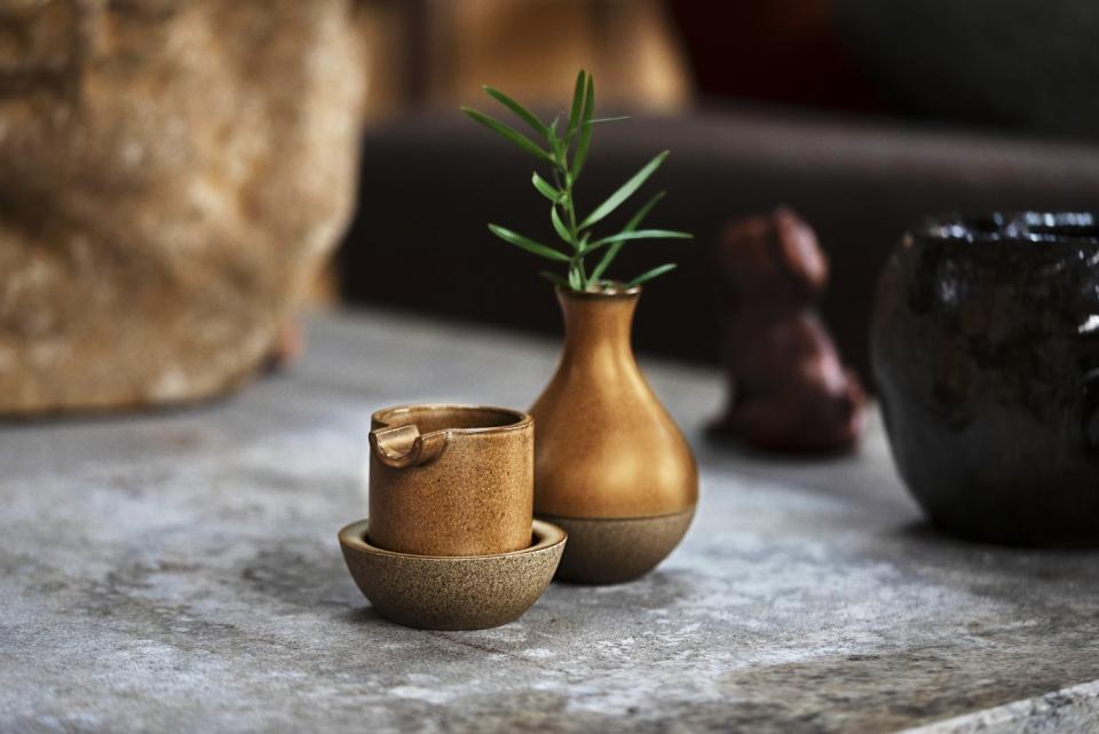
**Across, is the ceramic vase at pixel (608,449) bigger than 4.8 inches? (Y/N)**
N

**Across, is the ceramic cup at pixel (451,480) bigger than 0.9 inches? (Y/N)**
Y

**How long do you think the ceramic vase at pixel (608,449) is?**
4.2 inches

**If I'm looking through this camera, how far away is the ceramic vase at pixel (608,449)?**
33.4 inches

**How far is it from the ceramic cup at pixel (451,480) over to the speckled bowl at pixel (452,579)?**
1.3 inches

